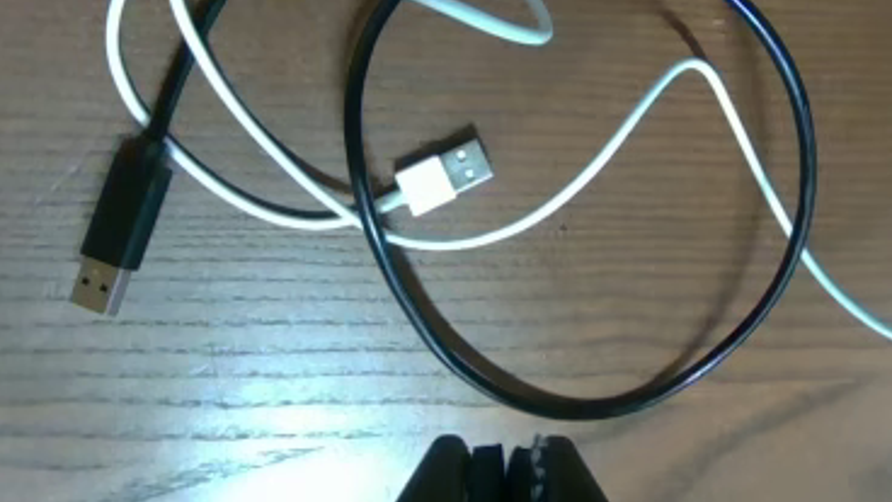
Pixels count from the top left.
* **the black plug seen at (136, 185) width across:** 1.5 centimeters.
* **the black plug seen at (136, 185) depth estimate:** 19.6 centimeters.
